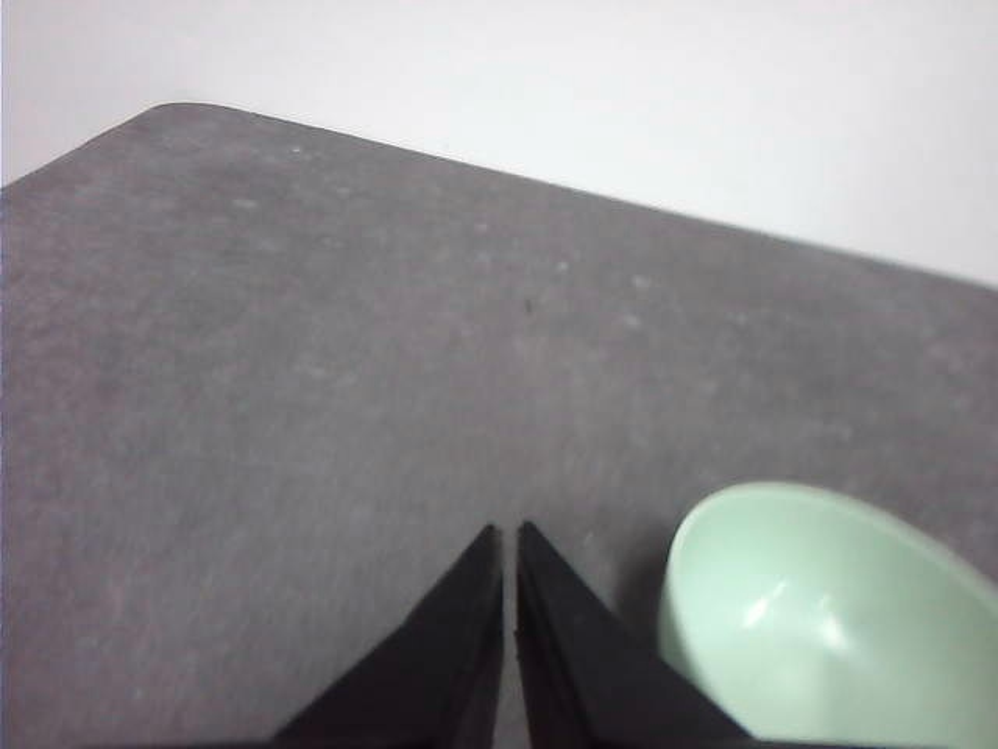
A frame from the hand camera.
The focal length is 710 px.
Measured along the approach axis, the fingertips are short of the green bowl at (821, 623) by 13.3 cm.
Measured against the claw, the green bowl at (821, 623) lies right.
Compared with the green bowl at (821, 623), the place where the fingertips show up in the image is higher.
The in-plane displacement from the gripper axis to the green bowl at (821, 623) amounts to 12.6 cm to the right and 12.7 cm down.
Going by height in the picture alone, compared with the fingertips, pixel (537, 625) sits lower.
